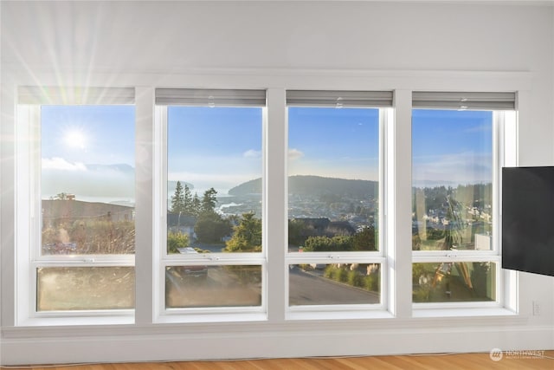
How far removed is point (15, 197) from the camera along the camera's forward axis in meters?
2.94

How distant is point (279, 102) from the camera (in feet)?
10.00

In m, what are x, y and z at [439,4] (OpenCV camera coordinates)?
(1.30, -1.44, 3.09)

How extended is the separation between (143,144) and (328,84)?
1.52m

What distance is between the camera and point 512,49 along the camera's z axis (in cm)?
314

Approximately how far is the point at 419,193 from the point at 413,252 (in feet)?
1.64

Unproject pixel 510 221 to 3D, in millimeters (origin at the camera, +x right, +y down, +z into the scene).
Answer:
(1700, 265, 2824)

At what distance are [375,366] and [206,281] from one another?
1.46 meters

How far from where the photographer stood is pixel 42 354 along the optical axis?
294 cm

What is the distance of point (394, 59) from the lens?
3086 millimetres

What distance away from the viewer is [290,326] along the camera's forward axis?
3.05 m

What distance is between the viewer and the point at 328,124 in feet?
10.6

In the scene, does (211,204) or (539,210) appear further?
(211,204)

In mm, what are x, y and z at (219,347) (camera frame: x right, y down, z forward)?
(-447, 1265, 3012)

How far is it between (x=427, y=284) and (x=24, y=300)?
10.7 ft

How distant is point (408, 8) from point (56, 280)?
11.7 ft

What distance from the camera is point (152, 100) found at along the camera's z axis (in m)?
3.00

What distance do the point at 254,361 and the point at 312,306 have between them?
0.63 meters

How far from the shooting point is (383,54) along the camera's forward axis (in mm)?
3084

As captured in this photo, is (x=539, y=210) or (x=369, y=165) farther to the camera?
(x=369, y=165)
